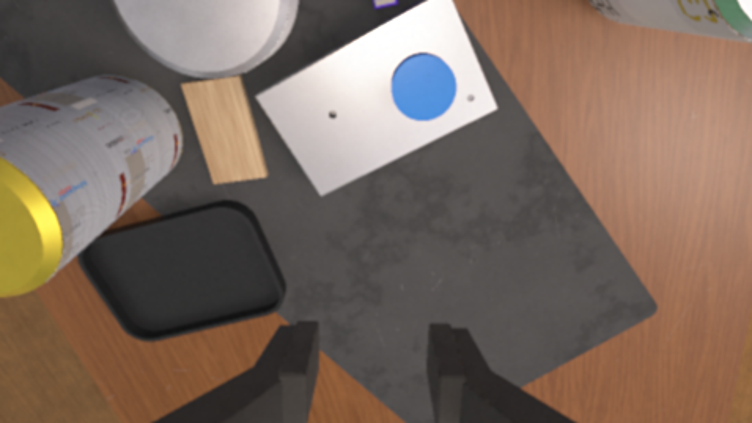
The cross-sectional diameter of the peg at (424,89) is 0.034 meters.
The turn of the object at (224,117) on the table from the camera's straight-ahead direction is 8°.
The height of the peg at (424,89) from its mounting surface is 0.012 meters.
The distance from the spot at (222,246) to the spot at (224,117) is 0.091 meters.
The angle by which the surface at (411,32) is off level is 0°.
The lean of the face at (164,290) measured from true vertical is 90°.
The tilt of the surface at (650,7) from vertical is 0°.
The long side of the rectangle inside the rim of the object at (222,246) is 0.116 meters.
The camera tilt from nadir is 27°.
